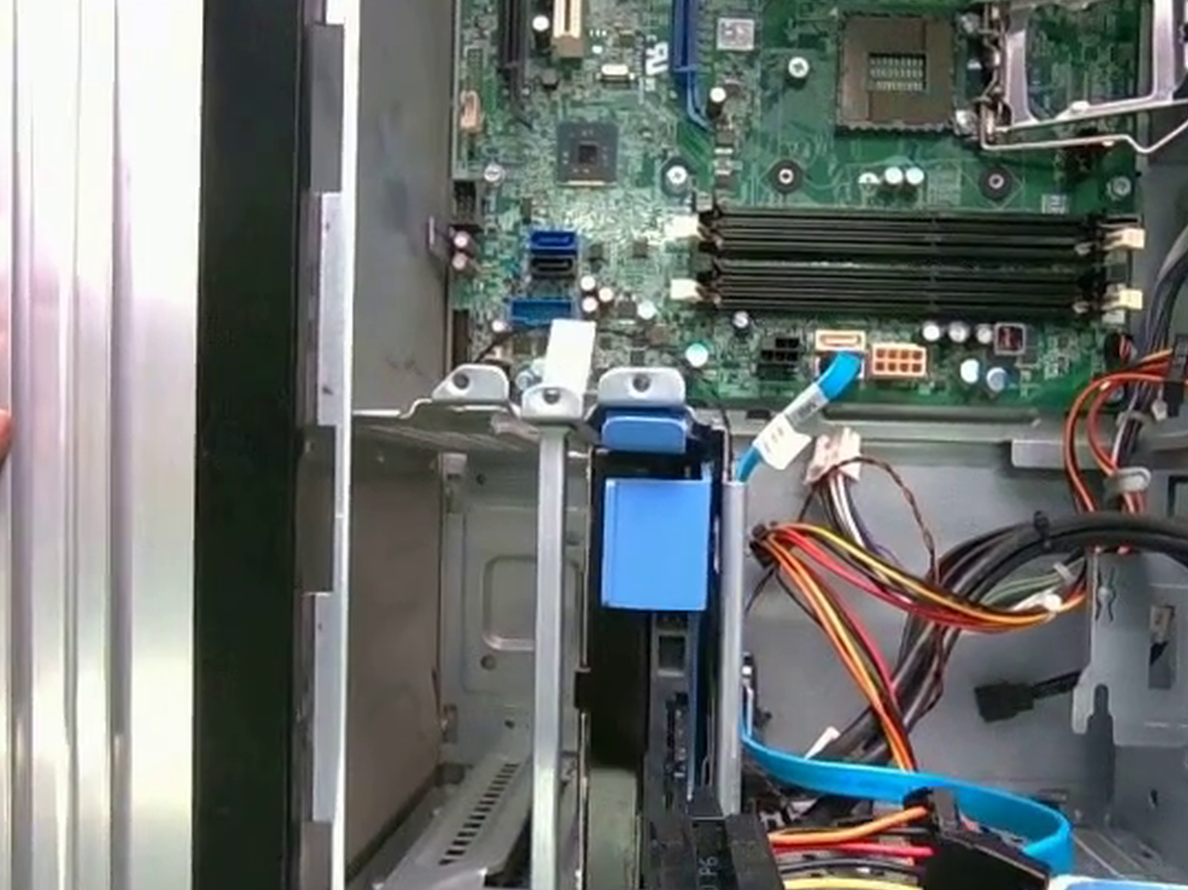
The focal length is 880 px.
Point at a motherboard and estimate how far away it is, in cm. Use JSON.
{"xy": [737, 172], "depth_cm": 31.4}
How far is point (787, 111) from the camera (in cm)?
31.3
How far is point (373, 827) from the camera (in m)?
0.24
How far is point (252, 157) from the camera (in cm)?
15.9
